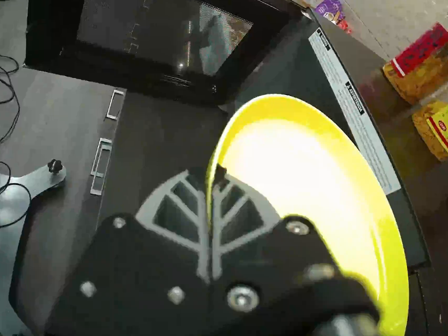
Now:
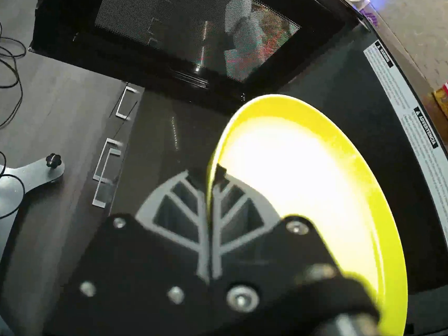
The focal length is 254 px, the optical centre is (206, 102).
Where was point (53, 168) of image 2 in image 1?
[56, 173]
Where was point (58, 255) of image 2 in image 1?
[67, 254]
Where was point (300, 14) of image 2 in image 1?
[251, 14]
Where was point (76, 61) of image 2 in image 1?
[64, 72]
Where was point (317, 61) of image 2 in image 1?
[272, 51]
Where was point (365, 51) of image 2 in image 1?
[309, 38]
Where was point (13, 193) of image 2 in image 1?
[20, 201]
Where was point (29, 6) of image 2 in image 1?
[17, 22]
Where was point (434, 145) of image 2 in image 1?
[361, 112]
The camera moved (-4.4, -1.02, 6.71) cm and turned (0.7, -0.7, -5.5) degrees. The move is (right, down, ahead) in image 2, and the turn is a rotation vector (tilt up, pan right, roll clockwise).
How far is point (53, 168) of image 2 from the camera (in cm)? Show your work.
Match in image 1: (56, 173)
Lens distortion: too large to triangulate
Depth by eye ≈ 94.4 cm
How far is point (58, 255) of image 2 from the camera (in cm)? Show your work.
Match in image 1: (67, 254)
Lens distortion: too large to triangulate
Depth by eye ≈ 86.9 cm
